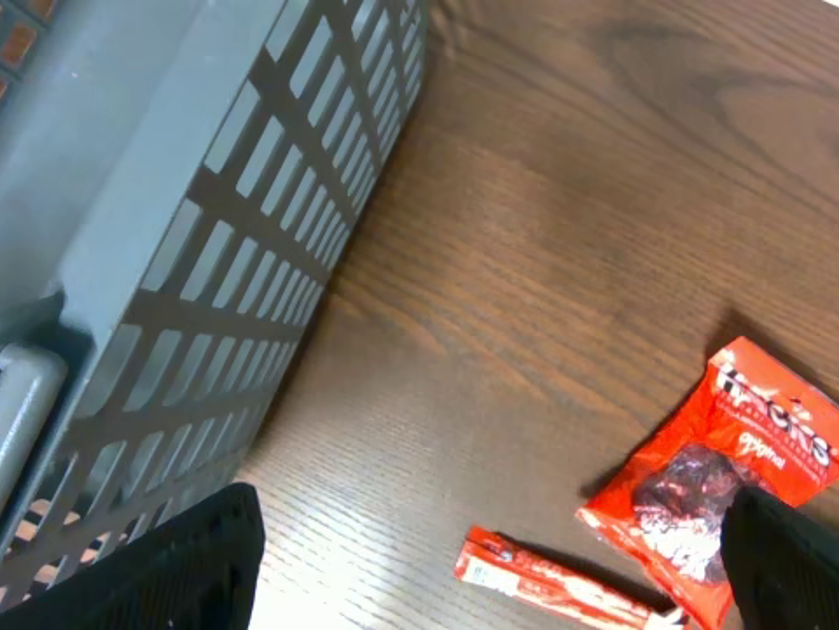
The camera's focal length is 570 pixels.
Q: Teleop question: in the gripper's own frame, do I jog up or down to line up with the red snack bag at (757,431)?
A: Down
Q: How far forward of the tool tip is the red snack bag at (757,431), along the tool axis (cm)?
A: About 21.1 cm
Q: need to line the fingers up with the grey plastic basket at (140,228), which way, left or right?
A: Left
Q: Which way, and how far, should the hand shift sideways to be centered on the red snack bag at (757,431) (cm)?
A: 16.6 cm right
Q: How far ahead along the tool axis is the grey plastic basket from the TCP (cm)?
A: About 4.4 cm
